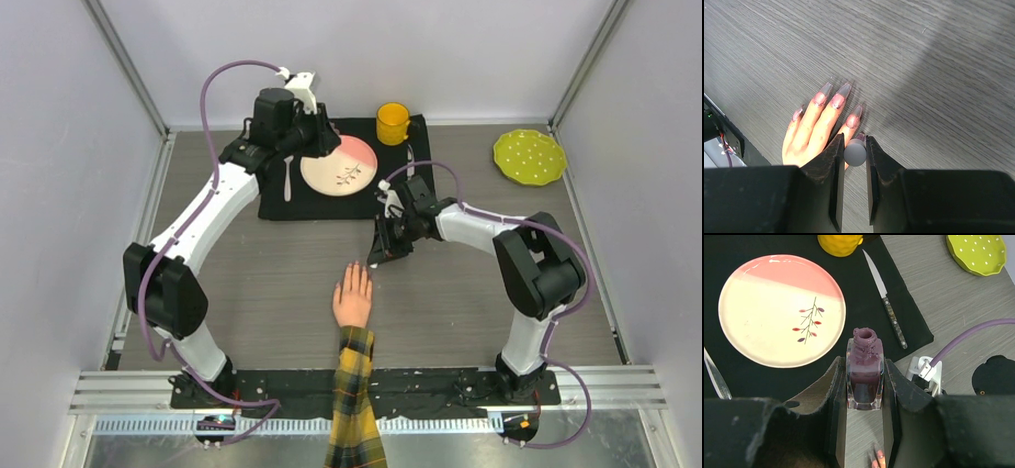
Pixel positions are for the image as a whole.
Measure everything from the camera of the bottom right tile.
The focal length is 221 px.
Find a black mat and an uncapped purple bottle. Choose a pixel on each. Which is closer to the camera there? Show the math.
Black mat: pixel (768, 238), depth ≈ 41.4 cm
Uncapped purple bottle: pixel (865, 375), depth ≈ 11.4 cm
Comparison: 11.4 < 41.4
Closer: uncapped purple bottle
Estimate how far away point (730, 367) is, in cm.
34.3
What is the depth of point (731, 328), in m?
0.35
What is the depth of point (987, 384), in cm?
23.7
